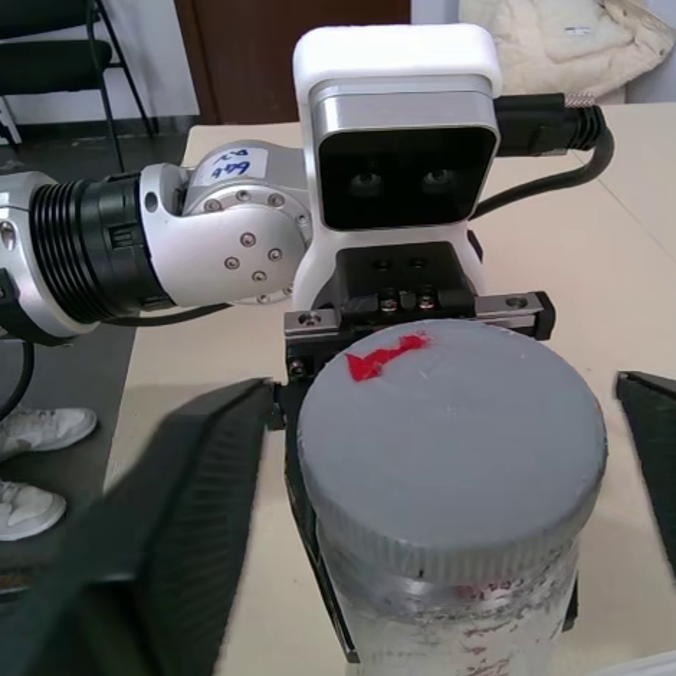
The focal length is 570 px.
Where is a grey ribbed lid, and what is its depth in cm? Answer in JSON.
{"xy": [455, 466], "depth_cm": 7.9}
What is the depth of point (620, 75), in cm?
107.6
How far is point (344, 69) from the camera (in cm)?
12.1
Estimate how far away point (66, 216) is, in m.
0.215
